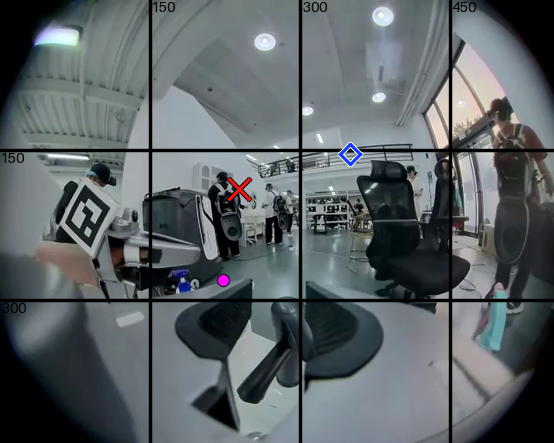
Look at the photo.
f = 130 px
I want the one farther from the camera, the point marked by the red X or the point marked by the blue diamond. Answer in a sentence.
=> That would be the point marked by the blue diamond.
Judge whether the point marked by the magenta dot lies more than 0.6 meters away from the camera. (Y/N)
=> Y
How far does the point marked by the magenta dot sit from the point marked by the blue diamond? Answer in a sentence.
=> That's roughly 6.04 meters.
